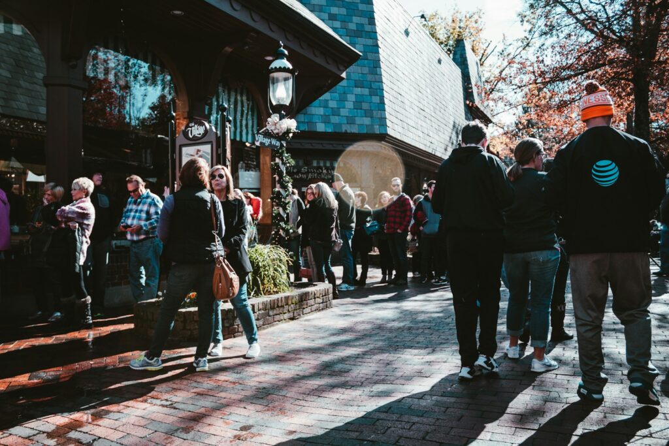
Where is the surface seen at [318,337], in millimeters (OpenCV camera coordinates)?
(-181, 1299, 6180)

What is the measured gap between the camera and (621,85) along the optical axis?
1978cm

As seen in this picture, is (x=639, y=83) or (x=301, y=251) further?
(x=639, y=83)

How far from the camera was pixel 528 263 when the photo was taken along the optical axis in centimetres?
474

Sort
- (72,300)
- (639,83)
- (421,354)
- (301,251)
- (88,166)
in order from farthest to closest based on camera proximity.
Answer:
(639,83) → (301,251) → (88,166) → (72,300) → (421,354)

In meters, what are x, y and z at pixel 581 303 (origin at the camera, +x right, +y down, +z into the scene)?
(1.75, 0.58, 3.89)

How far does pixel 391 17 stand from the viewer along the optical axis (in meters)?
18.9

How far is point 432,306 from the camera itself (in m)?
8.05

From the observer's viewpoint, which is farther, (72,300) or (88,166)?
(88,166)

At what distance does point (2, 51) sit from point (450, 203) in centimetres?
773

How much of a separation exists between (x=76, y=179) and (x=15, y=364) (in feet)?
9.74

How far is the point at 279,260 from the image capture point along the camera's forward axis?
7652mm

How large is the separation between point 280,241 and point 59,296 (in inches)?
122

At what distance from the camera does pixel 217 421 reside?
3.74 m

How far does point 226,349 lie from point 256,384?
4.31 ft

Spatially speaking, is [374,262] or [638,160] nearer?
[638,160]

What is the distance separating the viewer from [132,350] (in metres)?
5.72

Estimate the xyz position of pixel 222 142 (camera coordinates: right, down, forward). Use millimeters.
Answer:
(-1500, -1085, 7324)

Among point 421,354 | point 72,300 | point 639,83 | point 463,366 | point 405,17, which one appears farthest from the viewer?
point 405,17

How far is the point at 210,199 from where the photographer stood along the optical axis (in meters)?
4.88

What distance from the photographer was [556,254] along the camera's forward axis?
4.71m

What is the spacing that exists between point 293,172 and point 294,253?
6.38 metres

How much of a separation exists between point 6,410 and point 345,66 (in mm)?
10529
